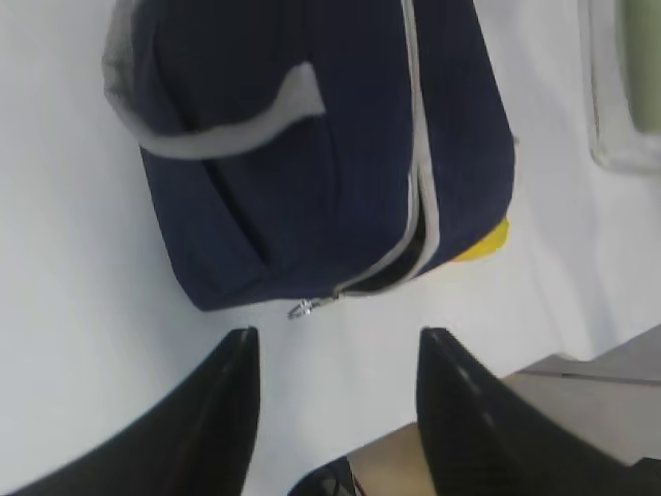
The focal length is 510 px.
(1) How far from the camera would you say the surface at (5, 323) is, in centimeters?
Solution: About 28.4 centimeters.
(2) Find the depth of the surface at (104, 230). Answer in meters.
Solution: About 0.313 meters.
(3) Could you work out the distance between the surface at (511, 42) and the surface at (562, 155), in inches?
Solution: About 4.9 inches.
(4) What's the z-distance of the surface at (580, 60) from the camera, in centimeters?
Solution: About 55.1 centimeters.
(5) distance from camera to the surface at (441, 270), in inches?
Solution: About 17.1 inches.
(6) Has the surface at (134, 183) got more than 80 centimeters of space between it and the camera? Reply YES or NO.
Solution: NO.
